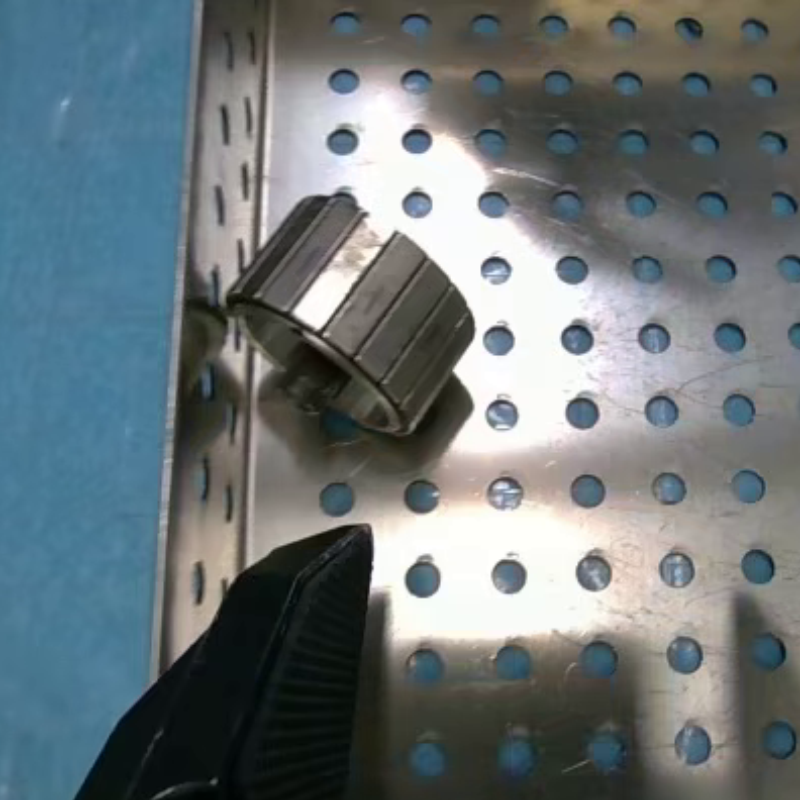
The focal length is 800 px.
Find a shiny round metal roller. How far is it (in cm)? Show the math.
Location: (362, 324)
Opposite edges: (261, 253), (441, 387)
Span in pixels = √((441 − 261)² + (387 − 253)²) = 224 px
Real span ≈ 3.2 cm
Distance = focal length × real span ÷ span in pixels = 800 × 3.2 ÷ 224 = 11.4 cm
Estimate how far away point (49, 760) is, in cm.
9.8
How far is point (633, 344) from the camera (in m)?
0.148
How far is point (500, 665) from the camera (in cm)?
12.9
